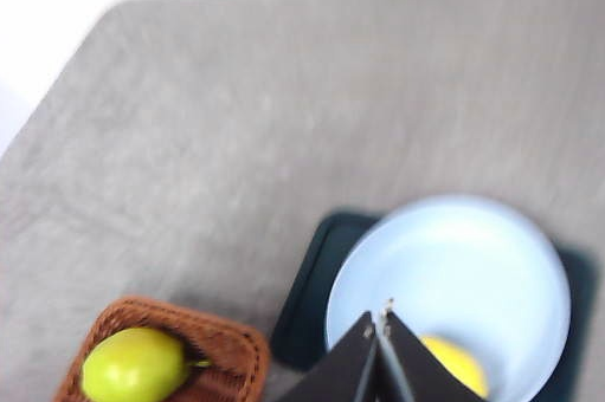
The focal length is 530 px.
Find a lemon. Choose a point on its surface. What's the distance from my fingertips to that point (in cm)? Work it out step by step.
Where the fingertips would meet: at (383, 349), depth ≈ 12.3 cm
Lemon: at (457, 360), depth ≈ 38.4 cm
Ahead = object depth - fingertip depth = 38.4 - 12.3 = 26.1 cm
Right of the fingertips ≈ 5.6 cm
Down from the fingertips ≈ 7.0 cm
Straight-line distance = √(ahead² + right² + down²) = √(26.1² + 5.6² + 7.0²) = 27.6 cm
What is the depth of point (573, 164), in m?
0.488
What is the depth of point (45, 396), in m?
0.560
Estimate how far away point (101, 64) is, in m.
0.819
